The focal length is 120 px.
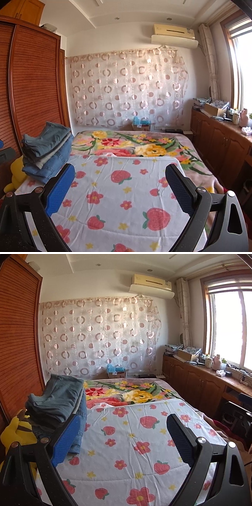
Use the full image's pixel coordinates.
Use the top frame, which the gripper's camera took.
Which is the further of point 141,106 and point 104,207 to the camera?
point 141,106

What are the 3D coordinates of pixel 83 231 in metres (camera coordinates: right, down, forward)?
(-0.114, 0.287, 0.234)

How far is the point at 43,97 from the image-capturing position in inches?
40.60

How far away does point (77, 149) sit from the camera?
3.847 feet

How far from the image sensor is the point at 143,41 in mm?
1822

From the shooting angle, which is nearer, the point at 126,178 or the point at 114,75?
the point at 126,178

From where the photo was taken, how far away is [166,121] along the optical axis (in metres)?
2.165

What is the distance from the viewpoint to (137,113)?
7.243 ft

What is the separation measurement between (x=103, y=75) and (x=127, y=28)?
1.055 m

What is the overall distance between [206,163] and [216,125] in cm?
58.5

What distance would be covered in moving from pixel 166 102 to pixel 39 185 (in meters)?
2.112

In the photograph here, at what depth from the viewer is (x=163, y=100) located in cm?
207.9

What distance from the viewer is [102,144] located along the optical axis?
4.388 feet

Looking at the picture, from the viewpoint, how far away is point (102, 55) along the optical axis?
6.422 ft

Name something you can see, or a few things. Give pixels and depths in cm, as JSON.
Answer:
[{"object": "sheet", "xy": [125, 193], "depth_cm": 38.1}]

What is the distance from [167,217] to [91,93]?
7.296ft

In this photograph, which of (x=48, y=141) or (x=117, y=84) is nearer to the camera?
(x=48, y=141)

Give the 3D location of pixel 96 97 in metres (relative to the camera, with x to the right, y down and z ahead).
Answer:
(-0.542, -0.517, 2.200)
